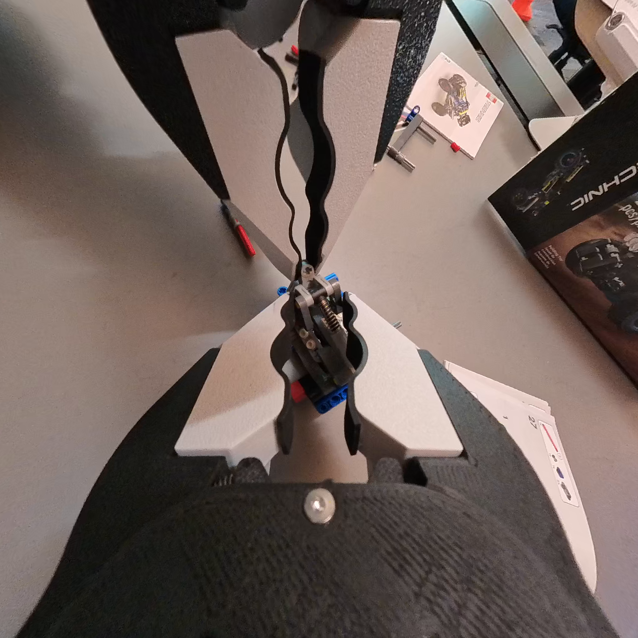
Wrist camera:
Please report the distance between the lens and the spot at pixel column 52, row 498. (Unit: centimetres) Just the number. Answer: 12.6
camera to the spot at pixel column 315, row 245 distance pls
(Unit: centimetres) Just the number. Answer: 13.0
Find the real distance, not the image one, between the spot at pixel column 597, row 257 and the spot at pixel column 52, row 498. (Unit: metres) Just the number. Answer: 0.404
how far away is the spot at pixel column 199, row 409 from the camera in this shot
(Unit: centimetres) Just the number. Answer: 7.2
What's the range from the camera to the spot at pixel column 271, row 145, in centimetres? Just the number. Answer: 8.7
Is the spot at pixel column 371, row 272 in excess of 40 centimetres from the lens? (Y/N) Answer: N
